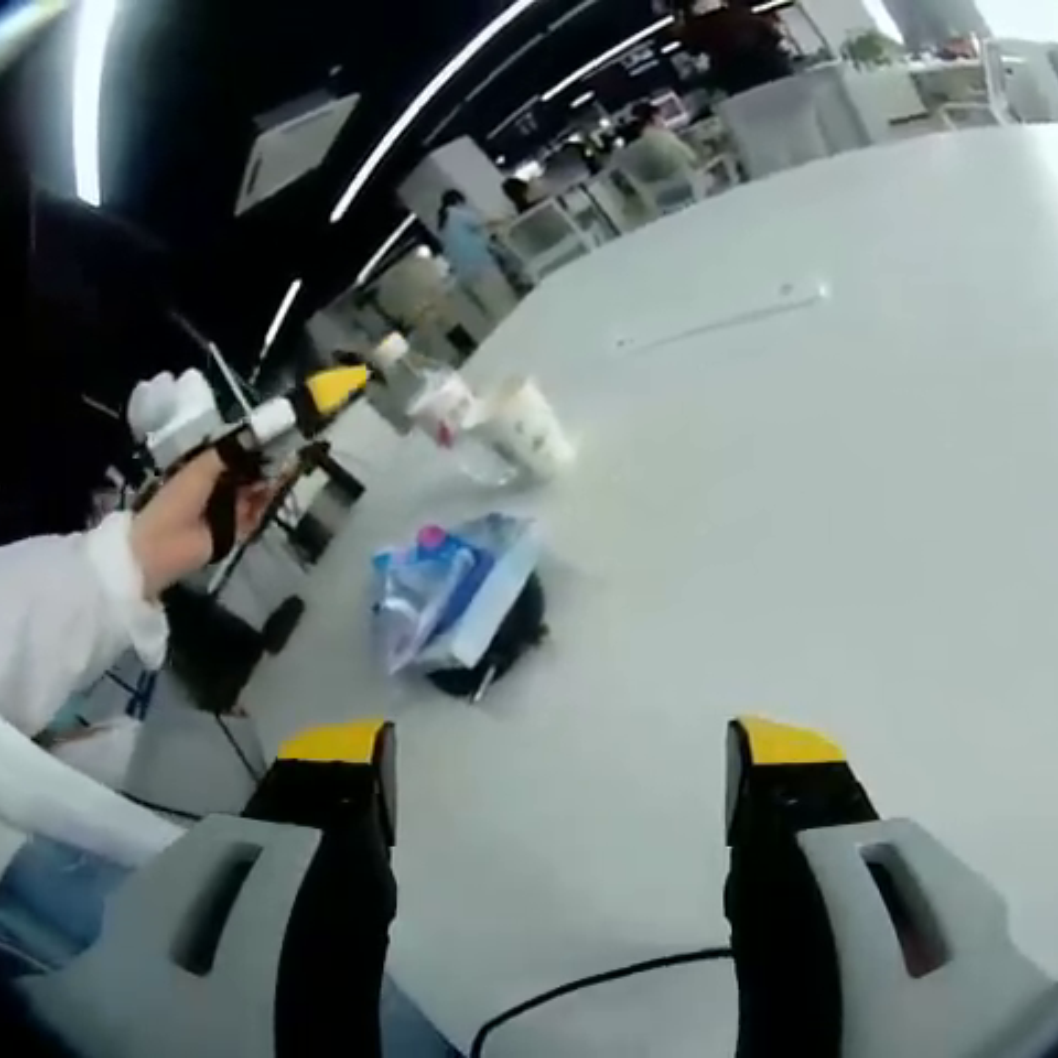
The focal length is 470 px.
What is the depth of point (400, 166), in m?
4.032
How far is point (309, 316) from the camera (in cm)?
454.7
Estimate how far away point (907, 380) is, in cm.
21.3
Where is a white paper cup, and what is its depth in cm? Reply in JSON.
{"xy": [521, 428], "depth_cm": 36.8}
